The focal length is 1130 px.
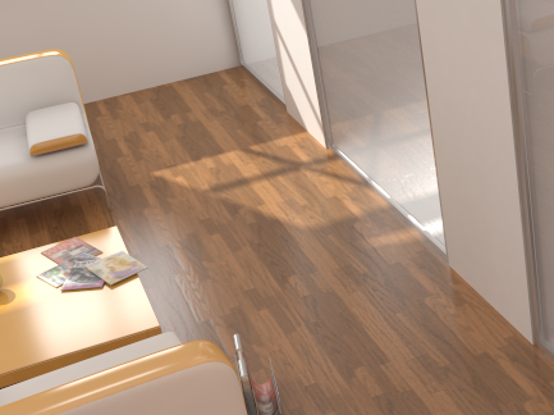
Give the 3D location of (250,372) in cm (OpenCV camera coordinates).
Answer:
(-9, 55, 382)

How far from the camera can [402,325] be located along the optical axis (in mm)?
4140

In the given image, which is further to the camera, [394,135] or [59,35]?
[59,35]

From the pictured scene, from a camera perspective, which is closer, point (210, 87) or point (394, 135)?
point (394, 135)

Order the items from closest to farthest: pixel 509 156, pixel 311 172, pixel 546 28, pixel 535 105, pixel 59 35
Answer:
pixel 546 28 < pixel 535 105 < pixel 509 156 < pixel 311 172 < pixel 59 35

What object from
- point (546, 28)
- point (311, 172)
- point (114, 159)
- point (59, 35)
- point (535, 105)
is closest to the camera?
point (546, 28)

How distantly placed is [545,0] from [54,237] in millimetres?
3011

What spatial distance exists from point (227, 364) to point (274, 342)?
50.7 inches

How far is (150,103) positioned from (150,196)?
1513 mm

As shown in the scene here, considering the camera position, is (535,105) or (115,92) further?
(115,92)

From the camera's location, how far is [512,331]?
3.97 m

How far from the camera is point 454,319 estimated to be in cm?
412

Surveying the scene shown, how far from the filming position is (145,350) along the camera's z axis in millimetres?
3605

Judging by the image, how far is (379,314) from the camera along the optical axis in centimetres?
425

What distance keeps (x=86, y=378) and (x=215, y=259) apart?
2041 mm

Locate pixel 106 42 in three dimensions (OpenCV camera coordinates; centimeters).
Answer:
(-106, -103, 720)

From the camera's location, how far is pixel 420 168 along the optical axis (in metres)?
4.58

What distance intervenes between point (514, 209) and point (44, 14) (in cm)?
417

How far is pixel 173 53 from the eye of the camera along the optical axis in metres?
7.34

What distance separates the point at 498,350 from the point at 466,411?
0.36 metres

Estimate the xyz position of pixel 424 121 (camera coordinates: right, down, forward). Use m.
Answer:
(0.57, -0.34, 4.38)

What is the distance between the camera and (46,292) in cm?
457

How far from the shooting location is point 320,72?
565 cm
